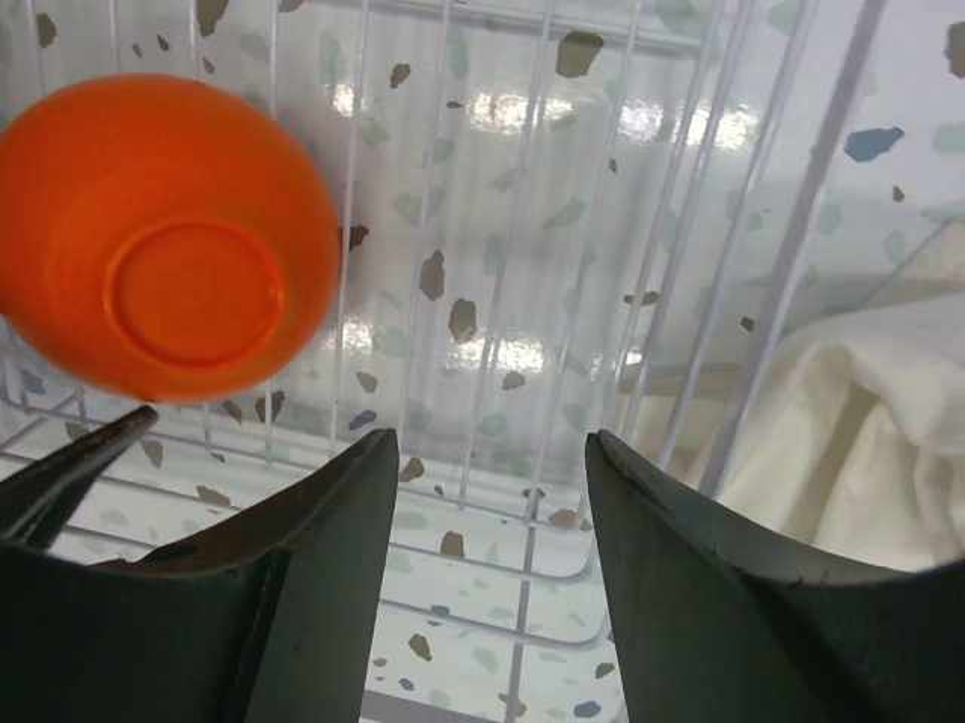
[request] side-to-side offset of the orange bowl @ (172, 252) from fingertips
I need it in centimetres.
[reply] 8.8 cm to the left
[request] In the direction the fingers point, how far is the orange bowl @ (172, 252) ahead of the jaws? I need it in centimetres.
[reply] approx. 4.8 cm
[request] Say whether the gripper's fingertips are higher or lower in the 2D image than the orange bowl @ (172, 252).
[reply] lower
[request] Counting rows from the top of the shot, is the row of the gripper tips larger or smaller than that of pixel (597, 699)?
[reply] smaller
